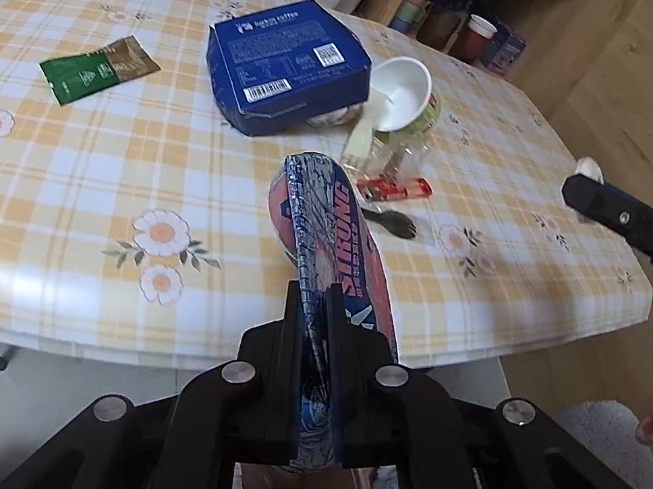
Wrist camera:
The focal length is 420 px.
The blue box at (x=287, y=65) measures 14.5 centimeters across.
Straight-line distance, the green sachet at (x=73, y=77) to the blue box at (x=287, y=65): 19.5 centimeters.
